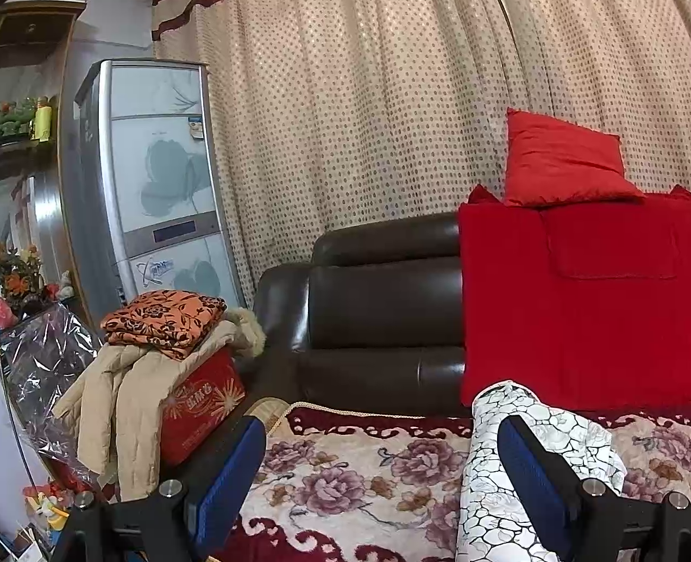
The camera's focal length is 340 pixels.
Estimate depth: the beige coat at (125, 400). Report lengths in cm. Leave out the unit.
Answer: 53.5
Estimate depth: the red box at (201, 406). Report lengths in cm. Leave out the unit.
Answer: 69.3
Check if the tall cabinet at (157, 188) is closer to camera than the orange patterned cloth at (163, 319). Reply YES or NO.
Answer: NO
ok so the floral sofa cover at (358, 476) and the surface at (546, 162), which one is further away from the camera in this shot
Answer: surface at (546, 162)
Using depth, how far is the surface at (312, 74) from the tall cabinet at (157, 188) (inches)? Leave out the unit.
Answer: 26.5
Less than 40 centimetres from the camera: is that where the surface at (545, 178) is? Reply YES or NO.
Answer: NO
